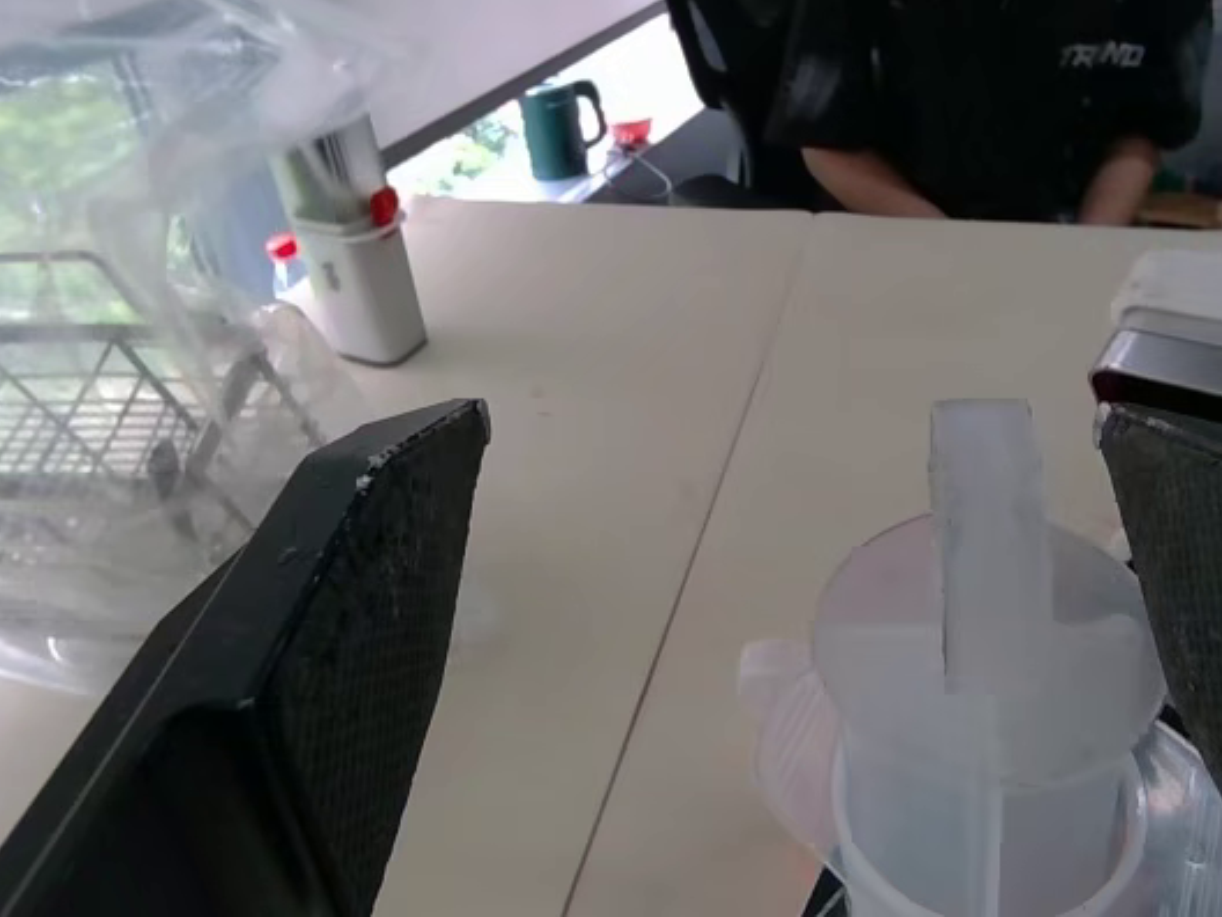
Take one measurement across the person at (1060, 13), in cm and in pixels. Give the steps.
Real size ≈ 47.1 cm
Edge pixels: (797, 3), (1211, 20)
Size in the image = √((1211 - 797)² + (20 - 3)²) = 414 px
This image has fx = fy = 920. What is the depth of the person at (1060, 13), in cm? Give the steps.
Distance = focal length × real size / size in the image = 920 × 47.1 / 414 = 104.7 cm
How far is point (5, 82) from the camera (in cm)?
29.9
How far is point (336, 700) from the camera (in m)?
0.065
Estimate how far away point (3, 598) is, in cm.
35.0
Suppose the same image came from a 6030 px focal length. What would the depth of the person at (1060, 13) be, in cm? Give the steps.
Distance = focal length × real size / size in the image = 6030 × 47.1 / 414 = 686.0 cm
